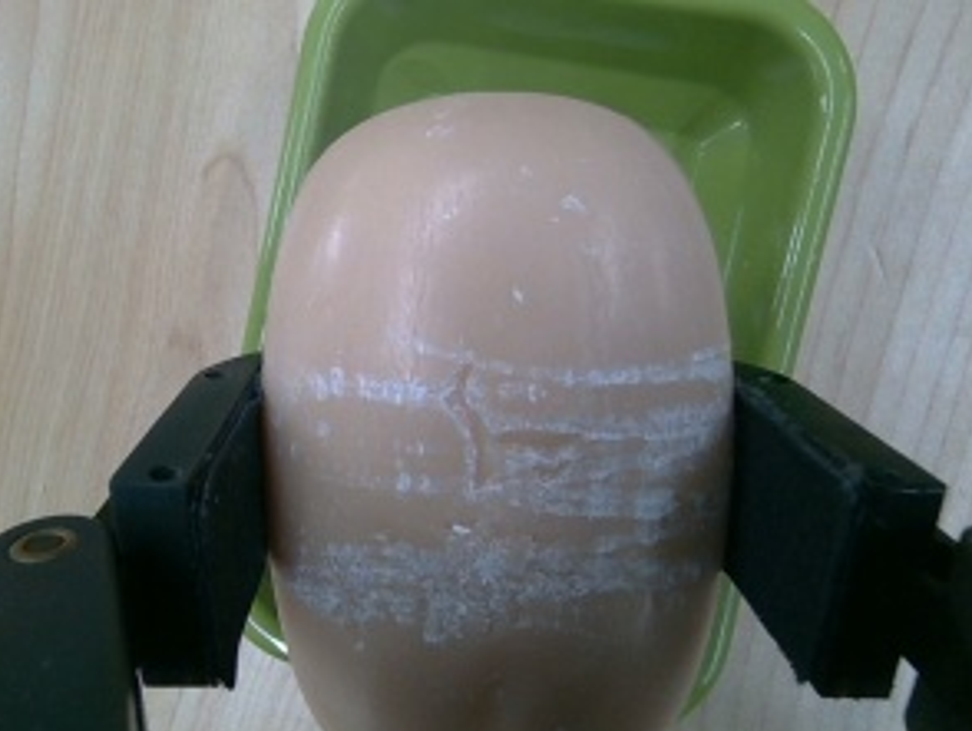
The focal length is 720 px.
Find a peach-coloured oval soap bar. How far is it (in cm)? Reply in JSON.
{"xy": [497, 365], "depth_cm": 6.9}
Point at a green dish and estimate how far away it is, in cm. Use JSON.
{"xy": [725, 71], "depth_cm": 12.4}
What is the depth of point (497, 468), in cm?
7.0
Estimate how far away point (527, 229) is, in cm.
7.0
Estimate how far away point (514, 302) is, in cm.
6.9
